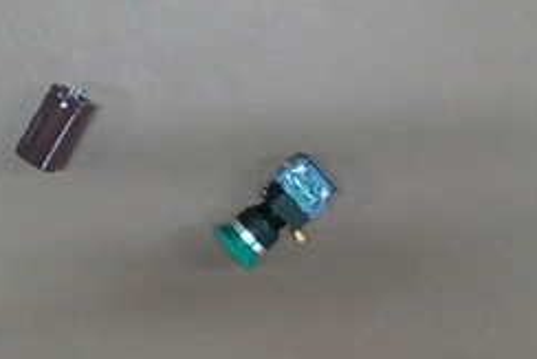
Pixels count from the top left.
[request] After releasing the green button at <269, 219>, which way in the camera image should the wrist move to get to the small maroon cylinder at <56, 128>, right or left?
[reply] left
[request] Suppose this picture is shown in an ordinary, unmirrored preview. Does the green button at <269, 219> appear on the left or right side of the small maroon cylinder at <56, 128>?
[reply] right
